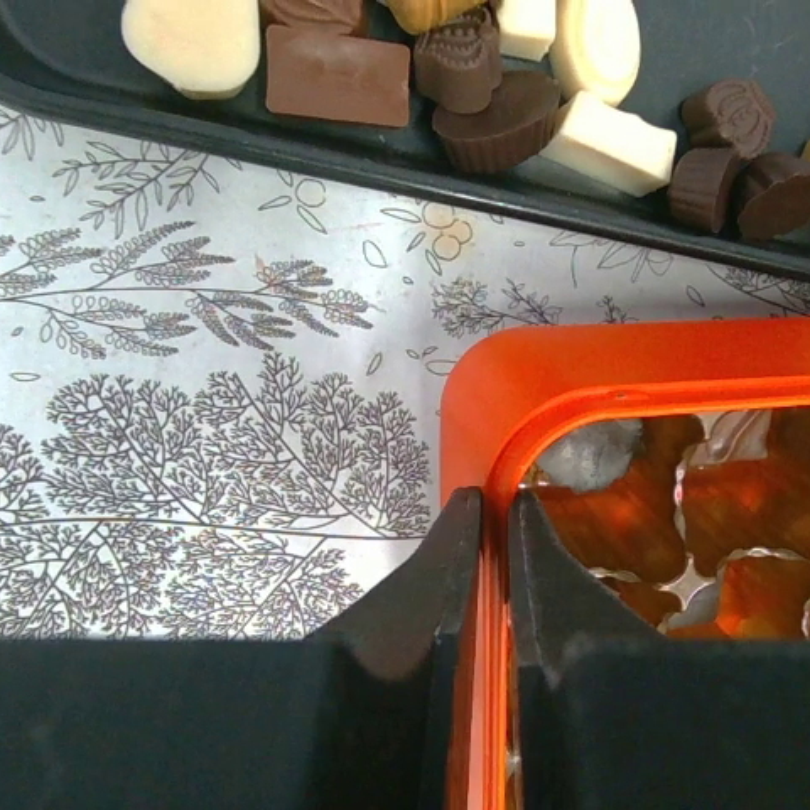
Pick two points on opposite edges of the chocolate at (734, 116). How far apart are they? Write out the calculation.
True size ≈ 2.9 cm
Endpoints: (682, 104), (773, 126)
Size in the image = √((773 − 682)² + (126 − 104)²) = 94 px
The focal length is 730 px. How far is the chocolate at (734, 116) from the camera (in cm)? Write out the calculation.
Distance from the camera = focal length × true size / size in the image = 730 × 2.9 / 94 = 22.5 cm
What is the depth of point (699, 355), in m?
0.169
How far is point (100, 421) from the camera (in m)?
0.196
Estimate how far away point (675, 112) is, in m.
0.228
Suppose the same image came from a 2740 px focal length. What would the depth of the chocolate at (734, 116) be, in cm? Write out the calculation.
Distance from the camera = focal length × true size / size in the image = 2740 × 2.9 / 94 = 84.5 cm
